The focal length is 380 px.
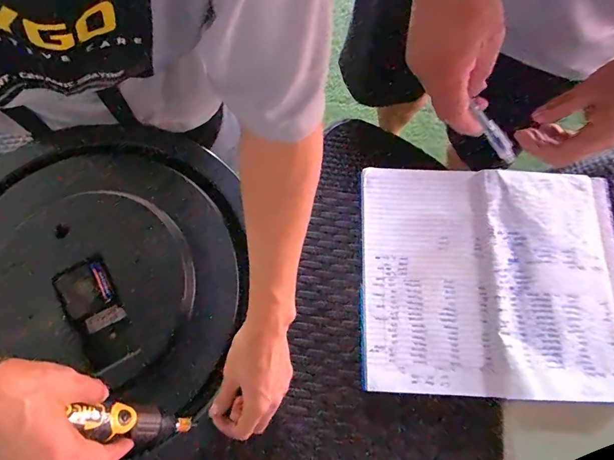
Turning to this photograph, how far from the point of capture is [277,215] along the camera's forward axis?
341 mm

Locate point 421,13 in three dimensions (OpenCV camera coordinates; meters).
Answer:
(0.112, -0.215, 0.385)

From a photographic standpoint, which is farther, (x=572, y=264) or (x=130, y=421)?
(x=572, y=264)

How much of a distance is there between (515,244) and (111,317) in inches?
20.09

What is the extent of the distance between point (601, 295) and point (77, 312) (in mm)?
643

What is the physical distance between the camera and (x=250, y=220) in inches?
14.24

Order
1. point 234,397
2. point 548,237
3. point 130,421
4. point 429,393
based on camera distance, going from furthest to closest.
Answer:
point 548,237 → point 429,393 → point 234,397 → point 130,421

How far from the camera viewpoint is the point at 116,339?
17.12 inches

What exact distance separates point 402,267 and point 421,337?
8.8 centimetres

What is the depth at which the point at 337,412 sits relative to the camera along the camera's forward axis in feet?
1.535

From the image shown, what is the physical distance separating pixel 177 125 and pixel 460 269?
0.419 metres

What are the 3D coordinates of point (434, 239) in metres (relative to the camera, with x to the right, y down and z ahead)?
(0.163, 0.013, 0.506)

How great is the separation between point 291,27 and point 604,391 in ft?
1.714

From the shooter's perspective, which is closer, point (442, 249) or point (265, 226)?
point (265, 226)

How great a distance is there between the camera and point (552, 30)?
499mm

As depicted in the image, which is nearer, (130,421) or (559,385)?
(130,421)

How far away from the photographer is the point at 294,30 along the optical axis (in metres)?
0.233

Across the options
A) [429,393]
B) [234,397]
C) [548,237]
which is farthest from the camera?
[548,237]

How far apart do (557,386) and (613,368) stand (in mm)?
73

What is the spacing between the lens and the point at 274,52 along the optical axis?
9.52 inches

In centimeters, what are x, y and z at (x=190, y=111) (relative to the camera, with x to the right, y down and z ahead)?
(-15.7, -15.8, 49.1)

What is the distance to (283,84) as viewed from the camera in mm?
260

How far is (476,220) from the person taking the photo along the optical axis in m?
0.510
